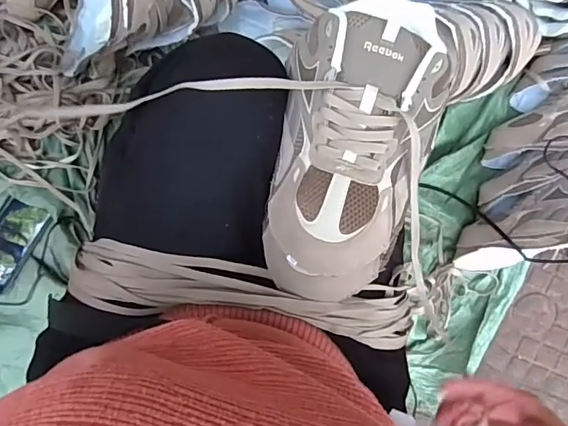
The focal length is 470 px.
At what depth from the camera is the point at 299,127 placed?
0.41 meters

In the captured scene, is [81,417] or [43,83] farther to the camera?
[43,83]

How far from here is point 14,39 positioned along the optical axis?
686 millimetres

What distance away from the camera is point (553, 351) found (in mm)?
874

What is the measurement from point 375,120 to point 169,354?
0.772 feet

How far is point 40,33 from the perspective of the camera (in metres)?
0.70

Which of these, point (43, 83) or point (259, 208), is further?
point (43, 83)

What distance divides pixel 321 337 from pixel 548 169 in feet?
1.61

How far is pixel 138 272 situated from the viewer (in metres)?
0.40

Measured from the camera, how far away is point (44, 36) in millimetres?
699

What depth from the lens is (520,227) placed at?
72.2 centimetres

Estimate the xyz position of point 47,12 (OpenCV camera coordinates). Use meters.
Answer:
(-0.353, -0.300, 0.702)

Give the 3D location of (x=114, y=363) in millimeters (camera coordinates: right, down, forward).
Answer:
(-89, 79, 251)

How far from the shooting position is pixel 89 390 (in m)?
0.23

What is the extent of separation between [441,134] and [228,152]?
1.570 feet

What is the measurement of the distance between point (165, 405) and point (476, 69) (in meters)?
0.61

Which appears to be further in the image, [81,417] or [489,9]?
[489,9]

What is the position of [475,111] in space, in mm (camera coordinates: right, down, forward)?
(315, -167, 779)

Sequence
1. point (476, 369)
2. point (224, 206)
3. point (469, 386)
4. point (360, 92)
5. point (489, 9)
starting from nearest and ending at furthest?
point (360, 92) < point (224, 206) < point (469, 386) < point (489, 9) < point (476, 369)

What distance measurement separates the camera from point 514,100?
77.4 centimetres

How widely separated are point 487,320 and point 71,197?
2.384ft

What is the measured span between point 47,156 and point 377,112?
1.939 ft

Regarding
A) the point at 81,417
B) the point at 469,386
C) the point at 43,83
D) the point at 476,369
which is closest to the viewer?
the point at 81,417
